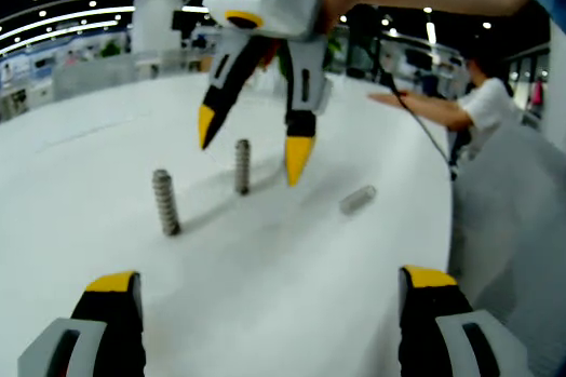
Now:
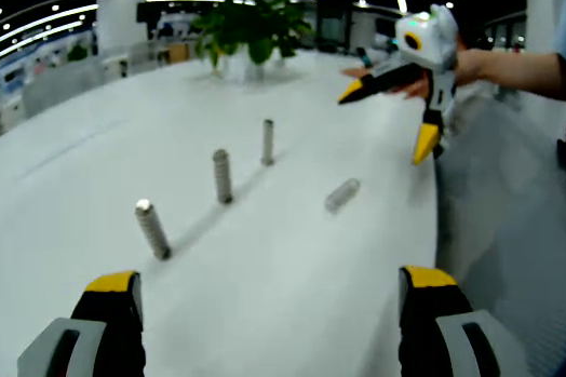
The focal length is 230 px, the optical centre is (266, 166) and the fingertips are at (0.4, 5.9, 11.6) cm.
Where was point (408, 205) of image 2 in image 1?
[423, 215]
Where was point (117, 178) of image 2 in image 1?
[136, 161]
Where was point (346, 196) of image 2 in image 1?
[362, 201]
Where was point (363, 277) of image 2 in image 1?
[371, 276]
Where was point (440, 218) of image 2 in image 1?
[453, 231]
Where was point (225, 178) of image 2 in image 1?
[244, 168]
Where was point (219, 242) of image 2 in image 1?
[231, 227]
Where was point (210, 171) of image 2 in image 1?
[230, 159]
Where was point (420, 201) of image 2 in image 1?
[435, 212]
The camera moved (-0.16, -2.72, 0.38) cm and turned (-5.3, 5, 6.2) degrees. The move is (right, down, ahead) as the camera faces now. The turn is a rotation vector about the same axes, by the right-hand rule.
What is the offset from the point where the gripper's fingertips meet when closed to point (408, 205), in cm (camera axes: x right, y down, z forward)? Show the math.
Same point in image 1: (423, 215)
Lens distortion: large, but it has little effect on this depth
Without the rotation = (423, 215) rotated by (5.3, -5, -6.2) degrees = (397, 176)
Disparity in y = 176 - 205 = -29 px
Pixels from centre = 176 - 166 = 10 px
Depth = (focal length * move down - pixels from centre * move ahead) / disparity = (230 * (-2.72) - 10 * 0.38) / (-29) = (-625.6 - 3.8) / (-29) = -629.4 / (-29) = 21.7 cm
Right of the camera ~ 15.8 cm
Down from the camera ~ 4.4 cm
Offset = (right, down, depth) - fingertips = (15.8, 4.4, 21.7) - (0.4, 5.9, 11.6) = (15.4, -1.5, 10.1) cm
Between the fingers? no
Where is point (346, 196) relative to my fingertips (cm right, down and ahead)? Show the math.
Same point in image 1: (362, 201)
Lens distortion: small
Without the rotation = (362, 201) rotated by (5.3, -5, -6.2) degrees = (341, 170)
Disparity in y = 170 - 196 = -26 px
Pixels from centre = 170 - 166 = 4 px
Depth = (focal length * move down - pixels from centre * move ahead) / disparity = (230 * (-2.72) - 4 * 0.38) / (-26) = (-625.6 - 1.52) / (-26) = -627.12 / (-26) = 24.1 cm
Right of the camera ~ 8.8 cm
Down from the camera ~ 3.3 cm
Offset = (right, down, depth) - fingertips = (8.8, 3.3, 24.1) - (0.4, 5.9, 11.6) = (8.4, -2.6, 12.5) cm
Between the fingers? no
